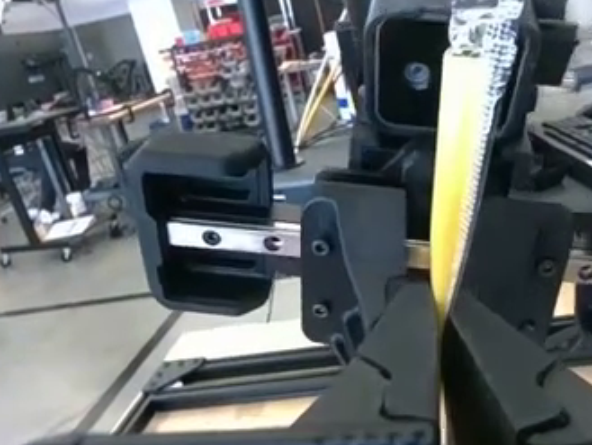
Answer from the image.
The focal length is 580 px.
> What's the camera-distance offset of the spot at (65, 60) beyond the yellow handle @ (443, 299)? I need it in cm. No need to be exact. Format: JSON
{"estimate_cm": 421}
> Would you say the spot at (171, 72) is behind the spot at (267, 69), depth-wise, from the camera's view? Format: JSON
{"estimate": true}
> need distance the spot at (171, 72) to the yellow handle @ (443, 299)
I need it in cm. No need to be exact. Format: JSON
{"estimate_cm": 499}
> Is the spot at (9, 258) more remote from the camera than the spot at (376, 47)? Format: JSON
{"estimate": true}
